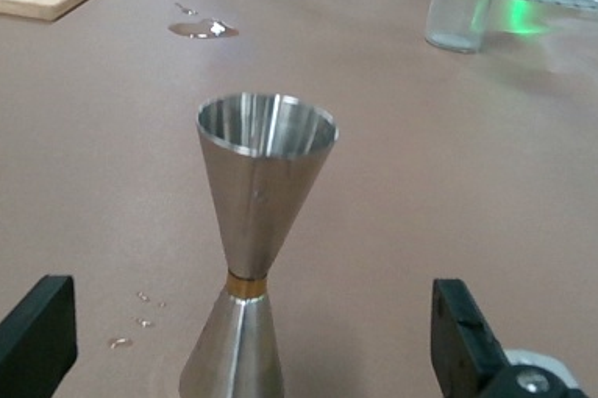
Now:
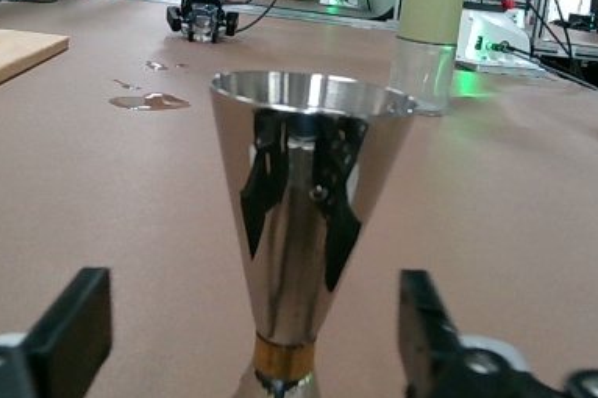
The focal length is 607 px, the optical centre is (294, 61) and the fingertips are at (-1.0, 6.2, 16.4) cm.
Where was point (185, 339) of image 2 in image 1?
[202, 251]
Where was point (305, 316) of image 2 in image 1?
[259, 262]
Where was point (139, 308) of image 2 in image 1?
[172, 224]
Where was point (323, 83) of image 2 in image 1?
[278, 117]
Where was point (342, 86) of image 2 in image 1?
[291, 119]
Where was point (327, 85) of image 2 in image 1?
[279, 118]
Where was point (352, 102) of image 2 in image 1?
[294, 136]
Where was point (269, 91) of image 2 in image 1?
[241, 123]
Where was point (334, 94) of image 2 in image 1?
[283, 129]
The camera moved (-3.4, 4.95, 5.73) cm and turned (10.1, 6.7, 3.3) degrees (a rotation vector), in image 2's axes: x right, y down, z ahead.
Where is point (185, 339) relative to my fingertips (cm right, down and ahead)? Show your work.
Same point in image 1: (202, 251)
Lens distortion: small
With the camera's turn undone = (202, 251) rotated by (-10.1, -6.7, -3.3) degrees = (133, 391)
Parallax in x = 133 − 185 = -52 px
Pixels from centre = 133 − 294 = -161 px
Depth = (focal length × move right − pixels from centre × move ahead) ÷ parallax = (607 × (-3.4) − (-161) × 5.73) ÷ (-52) = (-2063.8 − (-922.53)) ÷ (-52) = -1141.27 ÷ (-52) = 21.9 cm
Right of the camera = (x − centre x) × depth ÷ focal length = (185 − 294) × 21.9 ÷ 607 = -3.9 cm
Down from the camera = (y − centre y) × depth ÷ focal length = (339 − 61) × 21.9 ÷ 607 = 10.0 cm
From the fingertips = (right, down, depth) − fingertips = (-3.9, 10.0, 21.9) − (-1.0, 6.2, 16.4) = (-2.9, 3.8, 5.5) cm
Between the fingers? no
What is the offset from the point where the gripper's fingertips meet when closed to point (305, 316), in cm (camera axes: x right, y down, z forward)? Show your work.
Same point in image 1: (259, 262)
Lens distortion: small
With the camera's turn undone = (259, 262) rotated by (-10.1, -6.7, -3.3) degrees = (197, 397)
Parallax in x = 197 − 305 = -108 px
Pixels from centre = 197 − 294 = -97 px
Depth = (focal length × move right − pixels from centre × move ahead) ÷ parallax = (607 × (-3.4) − (-97) × 5.73) ÷ (-108) = (-2063.8 − (-555.81)) ÷ (-108) = -1507.99 ÷ (-108) = 14.0 cm
Right of the camera = (x − centre x) × depth ÷ focal length = (305 − 294) × 14.0 ÷ 607 = 0.3 cm
Down from the camera = (y − centre y) × depth ÷ focal length = (316 − 61) × 14.0 ÷ 607 = 5.9 cm
From the fingertips = (right, down, depth) − fingertips = (0.3, 5.9, 14.0) − (-1.0, 6.2, 16.4) = (1.3, -0.3, -2.4) cm
Between the fingers? yes
